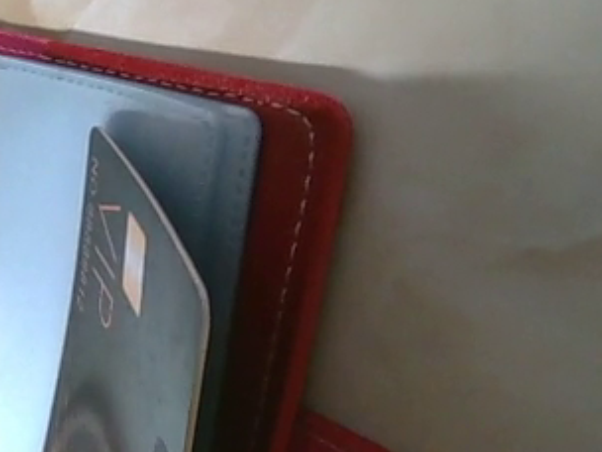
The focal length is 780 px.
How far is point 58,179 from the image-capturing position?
12.4cm

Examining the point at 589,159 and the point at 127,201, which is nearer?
the point at 589,159

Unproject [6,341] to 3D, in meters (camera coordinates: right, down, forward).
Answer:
(-0.054, 0.021, 0.137)

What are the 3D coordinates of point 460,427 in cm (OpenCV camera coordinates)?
(1.8, 2.3, 9.5)

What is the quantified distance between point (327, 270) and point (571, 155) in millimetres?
32

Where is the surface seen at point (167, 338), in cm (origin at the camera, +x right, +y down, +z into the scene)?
(-1.8, 1.5, 10.2)

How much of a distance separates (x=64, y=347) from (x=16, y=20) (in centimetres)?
5.8

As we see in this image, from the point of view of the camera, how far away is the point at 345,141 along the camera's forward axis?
0.097 metres

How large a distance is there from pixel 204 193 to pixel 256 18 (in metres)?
0.024

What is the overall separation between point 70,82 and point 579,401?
83 mm

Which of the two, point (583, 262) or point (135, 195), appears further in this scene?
point (135, 195)

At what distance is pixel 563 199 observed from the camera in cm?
8.6

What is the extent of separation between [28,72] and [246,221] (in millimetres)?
51

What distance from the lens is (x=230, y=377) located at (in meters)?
0.108

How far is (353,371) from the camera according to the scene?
10.2 centimetres

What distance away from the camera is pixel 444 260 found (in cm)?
9.4

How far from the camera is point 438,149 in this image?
0.092 m

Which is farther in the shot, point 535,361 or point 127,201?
point 127,201

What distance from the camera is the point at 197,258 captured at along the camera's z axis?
10.8cm

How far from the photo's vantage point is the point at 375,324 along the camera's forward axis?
0.099 metres
